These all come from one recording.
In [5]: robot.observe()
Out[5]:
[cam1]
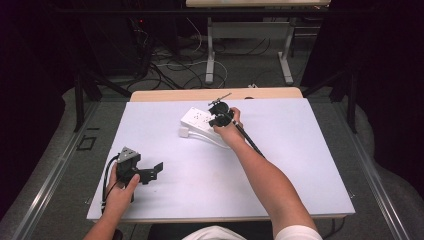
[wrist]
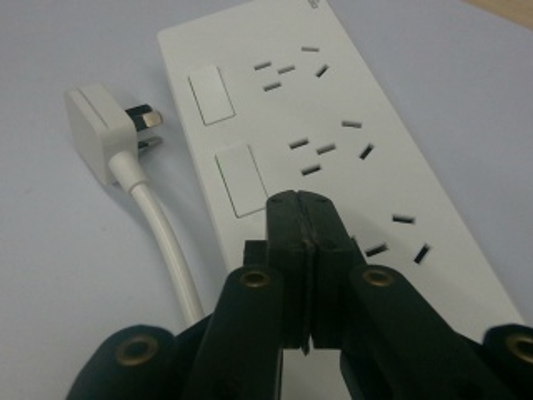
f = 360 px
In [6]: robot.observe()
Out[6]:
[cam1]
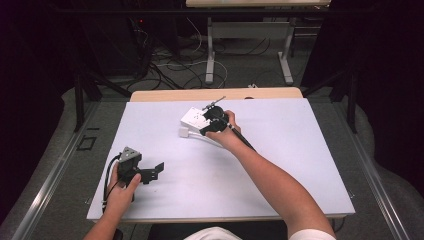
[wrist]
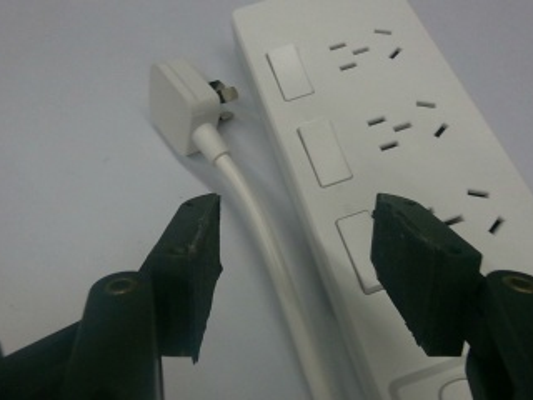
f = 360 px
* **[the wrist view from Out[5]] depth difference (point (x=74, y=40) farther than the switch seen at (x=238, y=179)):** 0.073 m
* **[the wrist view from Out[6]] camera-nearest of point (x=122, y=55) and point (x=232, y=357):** Point (x=232, y=357)
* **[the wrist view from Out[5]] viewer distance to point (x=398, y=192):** 0.135 m
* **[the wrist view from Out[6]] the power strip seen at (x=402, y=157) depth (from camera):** 0.149 m
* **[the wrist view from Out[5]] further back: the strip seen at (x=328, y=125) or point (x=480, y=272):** The strip seen at (x=328, y=125)
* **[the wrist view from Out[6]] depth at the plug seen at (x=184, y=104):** 0.154 m
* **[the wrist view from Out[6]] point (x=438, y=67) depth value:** 0.163 m
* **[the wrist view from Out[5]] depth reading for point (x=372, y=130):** 0.146 m
